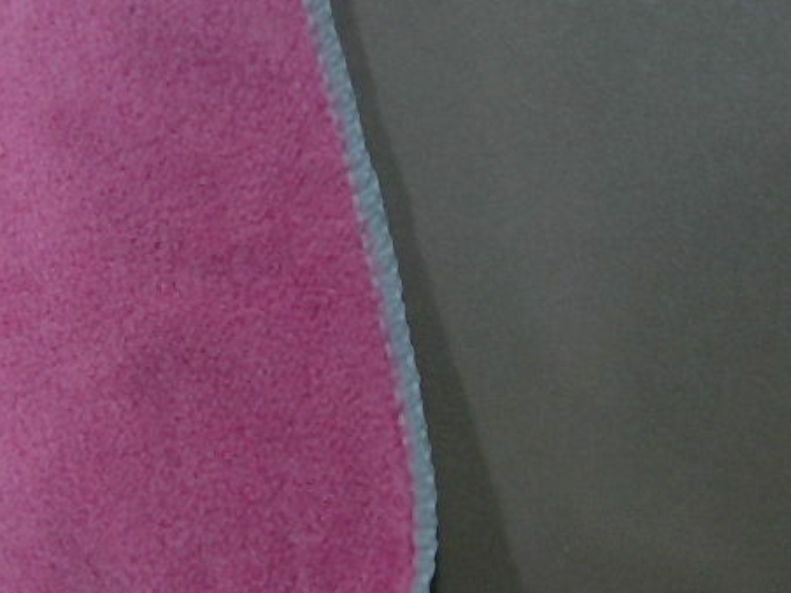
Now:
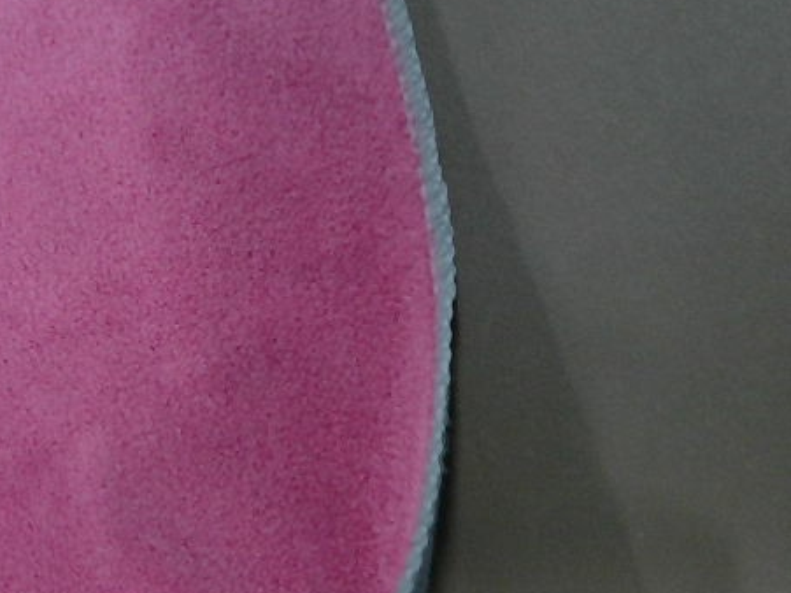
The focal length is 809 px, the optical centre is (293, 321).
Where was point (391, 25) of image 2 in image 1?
[308, 0]
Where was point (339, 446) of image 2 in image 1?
[251, 452]
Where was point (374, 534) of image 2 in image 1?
[291, 544]
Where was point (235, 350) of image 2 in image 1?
[141, 349]
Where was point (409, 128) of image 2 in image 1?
[330, 111]
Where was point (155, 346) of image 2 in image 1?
[55, 346]
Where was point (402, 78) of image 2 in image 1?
[321, 57]
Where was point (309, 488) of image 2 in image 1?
[219, 498]
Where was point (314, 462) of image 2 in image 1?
[225, 469]
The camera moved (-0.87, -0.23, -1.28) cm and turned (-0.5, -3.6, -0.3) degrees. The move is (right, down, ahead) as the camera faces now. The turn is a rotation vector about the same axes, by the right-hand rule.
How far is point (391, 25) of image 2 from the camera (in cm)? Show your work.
Match in image 1: (308, 0)
Lens distortion: small
With the camera's turn undone = (308, 0) rotated by (0.5, 3.6, 0.3) degrees = (361, -9)
Disparity in y = -9 - 25 = -34 px
Pixels from centre = -9 - 321 = -330 px
Depth = (focal length * move down - pixels from centre * move ahead) / disparity = (809 * (-0.23) - (-330) * (-1.28)) / (-34) = (-186.07 - 422.4) / (-34) = -608.47 / (-34) = 17.9 cm
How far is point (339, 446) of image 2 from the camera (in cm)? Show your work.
Match in image 1: (251, 452)
Lens distortion: small
With the camera's turn undone = (251, 452) rotated by (0.5, 3.6, 0.3) degrees = (301, 445)
Disparity in x = 301 - 339 = -38 px
Pixels from centre = 301 - 293 = 8 px
Depth = (focal length * move right - pixels from centre * move ahead) / disparity = (809 * (-0.87) - 8 * (-1.28)) / (-38) = (-703.83 - (-10.24)) / (-38) = -693.59 / (-38) = 18.3 cm
